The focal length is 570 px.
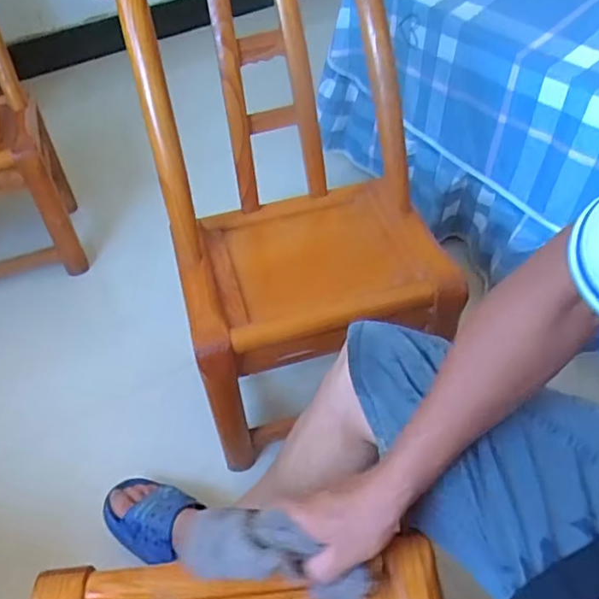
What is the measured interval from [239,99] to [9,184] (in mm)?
546

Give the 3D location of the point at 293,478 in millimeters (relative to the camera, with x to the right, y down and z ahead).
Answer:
(-8, 208, 694)

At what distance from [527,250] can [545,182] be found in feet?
0.415

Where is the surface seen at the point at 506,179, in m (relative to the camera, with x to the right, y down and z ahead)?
(0.372, -0.220, 1.043)

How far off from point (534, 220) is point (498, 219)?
0.352 ft

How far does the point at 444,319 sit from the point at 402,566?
0.367m

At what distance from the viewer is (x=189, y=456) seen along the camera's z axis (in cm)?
109.8

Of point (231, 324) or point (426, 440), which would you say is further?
point (231, 324)

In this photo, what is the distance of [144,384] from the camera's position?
1.199 meters

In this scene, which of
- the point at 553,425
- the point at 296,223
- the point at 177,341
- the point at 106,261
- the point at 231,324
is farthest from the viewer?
the point at 106,261

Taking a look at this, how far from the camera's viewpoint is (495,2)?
997 mm

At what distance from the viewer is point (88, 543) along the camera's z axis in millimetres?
1117

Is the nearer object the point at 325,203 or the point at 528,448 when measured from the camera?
the point at 528,448

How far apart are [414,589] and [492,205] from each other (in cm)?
76.9

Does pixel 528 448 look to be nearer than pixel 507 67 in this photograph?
Yes

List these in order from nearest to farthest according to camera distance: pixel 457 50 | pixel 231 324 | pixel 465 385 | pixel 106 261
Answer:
pixel 465 385 → pixel 231 324 → pixel 457 50 → pixel 106 261

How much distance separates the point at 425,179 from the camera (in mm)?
1251

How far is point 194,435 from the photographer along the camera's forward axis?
1.103 metres

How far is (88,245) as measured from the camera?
151.3 cm

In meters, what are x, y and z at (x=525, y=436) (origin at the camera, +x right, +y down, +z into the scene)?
(0.192, 0.116, 0.512)

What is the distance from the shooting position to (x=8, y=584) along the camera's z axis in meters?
1.106

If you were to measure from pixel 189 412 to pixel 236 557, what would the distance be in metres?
0.610

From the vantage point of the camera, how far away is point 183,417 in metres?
1.135
